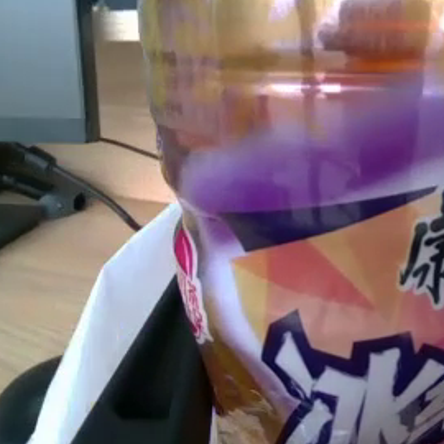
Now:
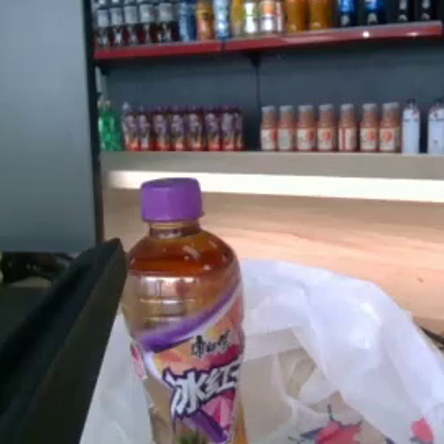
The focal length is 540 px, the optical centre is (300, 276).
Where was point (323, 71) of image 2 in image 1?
out of view
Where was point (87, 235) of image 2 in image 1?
[70, 114]
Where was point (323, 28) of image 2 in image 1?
out of view
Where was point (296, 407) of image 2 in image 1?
hidden
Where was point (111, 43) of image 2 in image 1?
out of view
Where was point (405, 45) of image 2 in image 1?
out of view
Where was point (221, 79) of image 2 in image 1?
out of view
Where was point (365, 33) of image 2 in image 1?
out of view
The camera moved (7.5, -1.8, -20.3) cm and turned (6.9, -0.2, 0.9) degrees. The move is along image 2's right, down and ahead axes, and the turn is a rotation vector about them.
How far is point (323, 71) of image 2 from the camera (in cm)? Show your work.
Same point in image 1: out of view, so can't triangulate
Depth by eye: about 208.0 cm
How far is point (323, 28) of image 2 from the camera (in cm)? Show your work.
Same point in image 1: out of view, so can't triangulate
Depth by eye: about 186.9 cm
